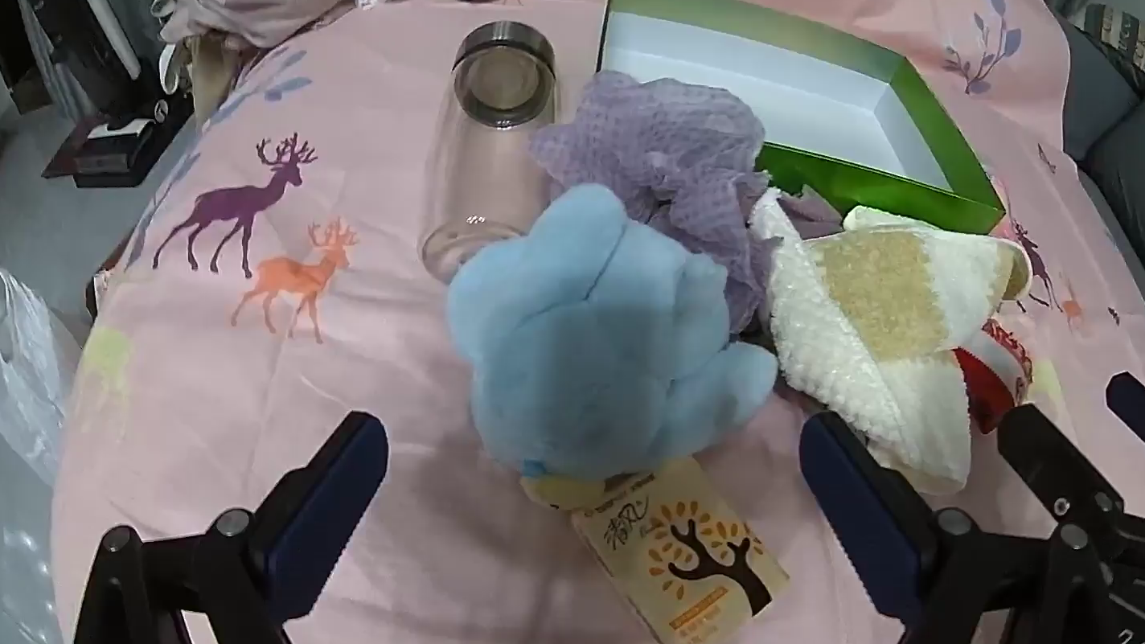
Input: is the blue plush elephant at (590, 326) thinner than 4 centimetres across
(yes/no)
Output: no
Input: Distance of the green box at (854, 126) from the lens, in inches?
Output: 14.9 inches
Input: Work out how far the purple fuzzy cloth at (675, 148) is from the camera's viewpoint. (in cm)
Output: 16.9 centimetres
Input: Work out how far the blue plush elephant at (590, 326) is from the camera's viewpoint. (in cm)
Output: 15.2 centimetres
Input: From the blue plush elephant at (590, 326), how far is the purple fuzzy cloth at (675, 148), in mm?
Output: 70 millimetres
